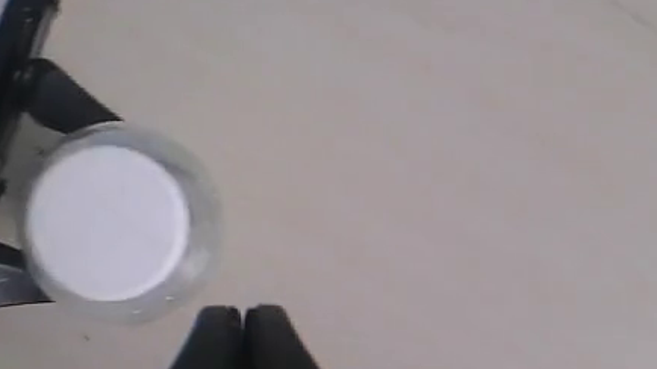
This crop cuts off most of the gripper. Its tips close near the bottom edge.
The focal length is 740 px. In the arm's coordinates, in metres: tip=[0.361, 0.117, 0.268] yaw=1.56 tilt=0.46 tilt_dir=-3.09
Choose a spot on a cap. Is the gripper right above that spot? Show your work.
Cap: pixel (109, 218)
Where the gripper would land: (243, 267)
Gap right in the picture ≈ -0.035 m
Gap up in the picture ≈ 0.024 m
Picture right, in the arm's axes = (cos(yaw), sin(yaw)) = (cos(1.56), sin(1.56)) = (0.011, 1.000)
Picture up, in the arm's axes = (-sin(yaw), cos(yaw)) = (-1.000, 0.011)
Move = gap right × picture right + gap up × picture up = -0.035 × (0.011, 1.000) + 0.024 × (-1.000, 0.011) = (-0.024, -0.035) m
Goal = tip + move = (0.361, 0.117) + (-0.024, -0.035) = (0.337, 0.082) m
Distance to move = √((-0.024)² + (-0.035)²) = 0.042 m
Lined up (within 0.02 m)? 0.042 ≥ 0.02, so no
